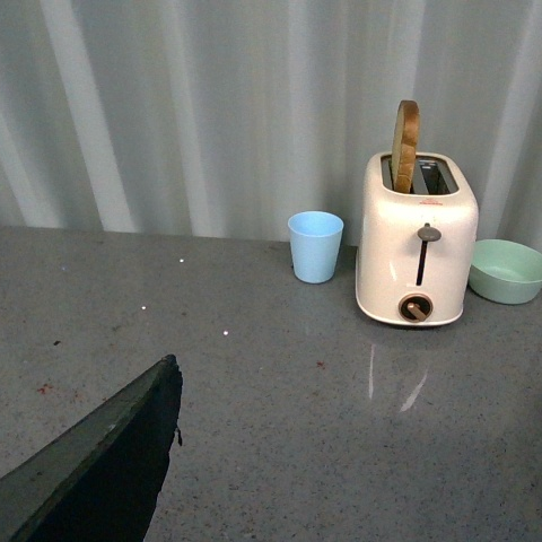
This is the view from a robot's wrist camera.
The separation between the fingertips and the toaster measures 0.395 m.
